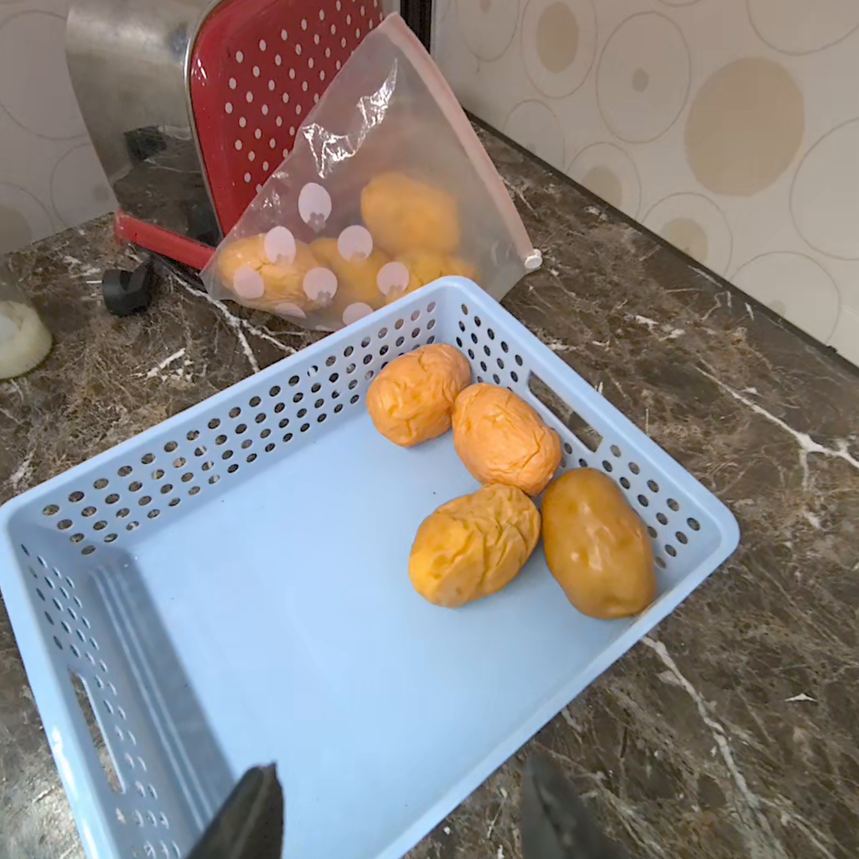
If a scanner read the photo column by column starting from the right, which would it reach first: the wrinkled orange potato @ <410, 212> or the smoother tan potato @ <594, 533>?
the smoother tan potato
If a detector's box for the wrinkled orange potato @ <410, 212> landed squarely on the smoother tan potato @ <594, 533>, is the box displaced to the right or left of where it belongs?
right
